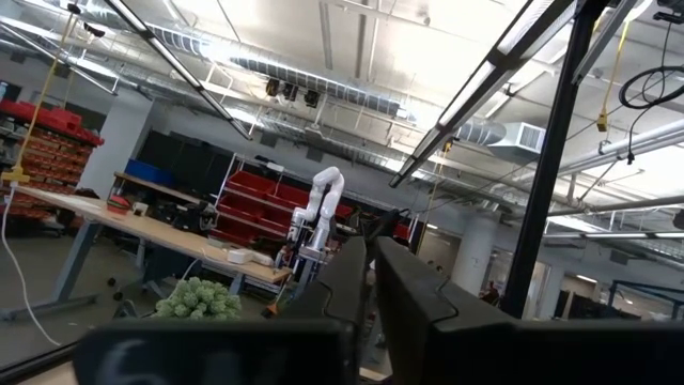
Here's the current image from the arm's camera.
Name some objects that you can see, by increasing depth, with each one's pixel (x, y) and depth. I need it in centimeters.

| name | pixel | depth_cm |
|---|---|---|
| black metal post | [544, 181] | 77.7 |
| ceiling light fixture | [532, 27] | 165.0 |
| yellow power connector | [602, 121] | 179.0 |
| wooden workbench | [95, 214] | 224.2 |
| silver air duct | [183, 37] | 383.4 |
| blue bin | [141, 170] | 400.8 |
| ceiling light fixture | [186, 76] | 415.7 |
| red storage bin | [269, 224] | 440.4 |
| red storage bin | [250, 214] | 446.2 |
| red storage bin | [285, 196] | 463.0 |
| red storage bin | [244, 182] | 464.2 |

